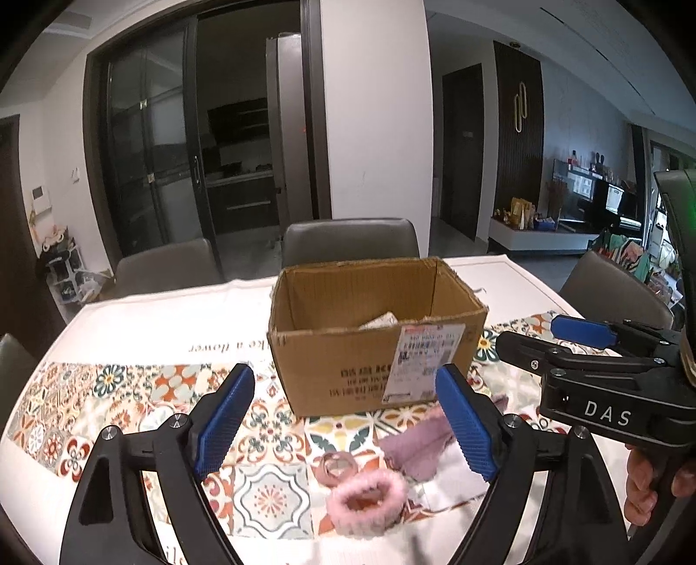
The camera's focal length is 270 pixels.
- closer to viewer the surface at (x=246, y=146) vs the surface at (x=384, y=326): the surface at (x=384, y=326)
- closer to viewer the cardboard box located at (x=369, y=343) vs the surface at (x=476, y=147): the cardboard box located at (x=369, y=343)
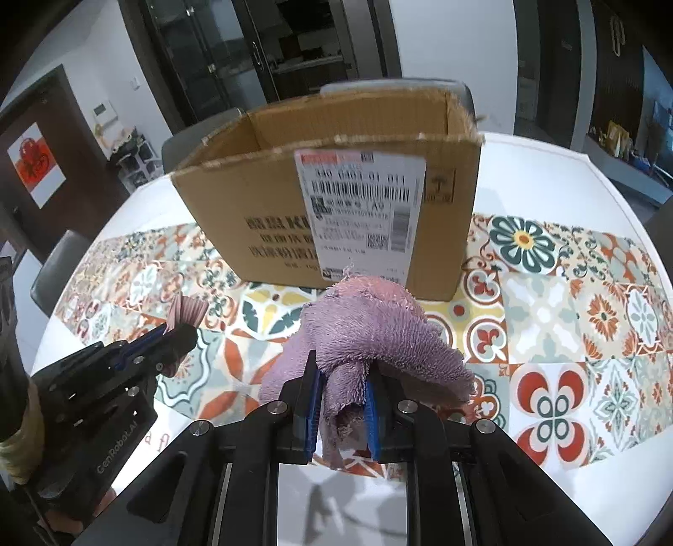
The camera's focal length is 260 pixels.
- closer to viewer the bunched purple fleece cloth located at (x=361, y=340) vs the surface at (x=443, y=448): the surface at (x=443, y=448)
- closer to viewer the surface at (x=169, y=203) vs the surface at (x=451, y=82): the surface at (x=451, y=82)
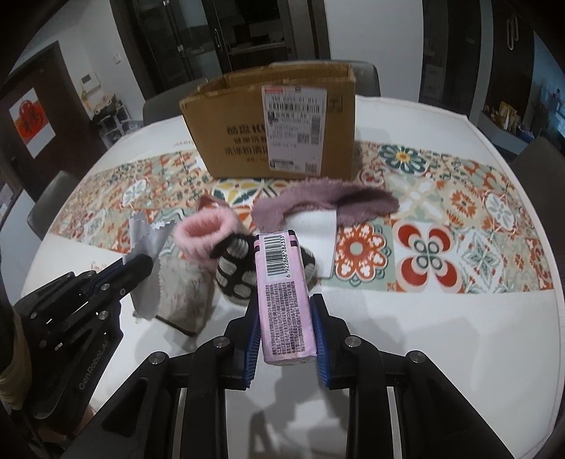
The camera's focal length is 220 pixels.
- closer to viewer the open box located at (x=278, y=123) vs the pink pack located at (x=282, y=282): the pink pack
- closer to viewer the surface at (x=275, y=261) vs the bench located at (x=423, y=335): the surface at (x=275, y=261)
